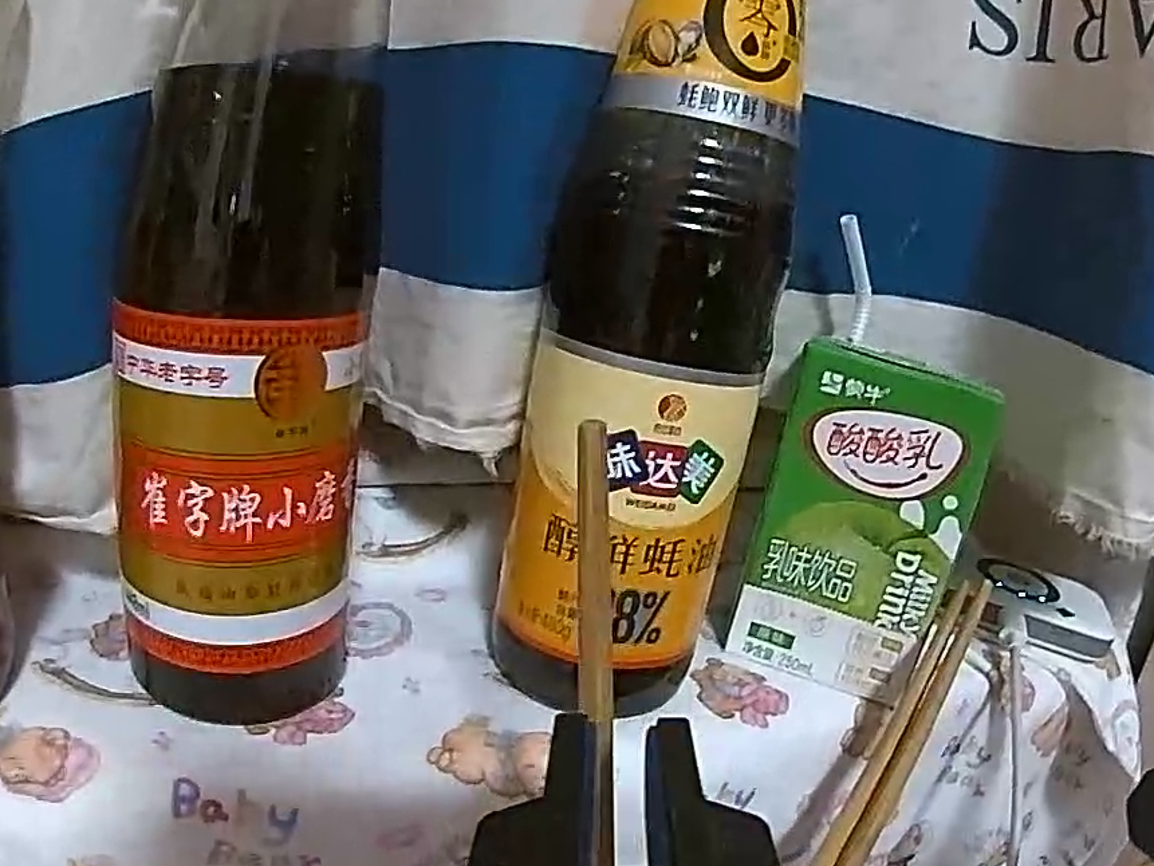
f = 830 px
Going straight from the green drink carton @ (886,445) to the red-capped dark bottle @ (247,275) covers 7 in.
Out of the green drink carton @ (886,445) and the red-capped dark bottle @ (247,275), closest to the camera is the red-capped dark bottle.
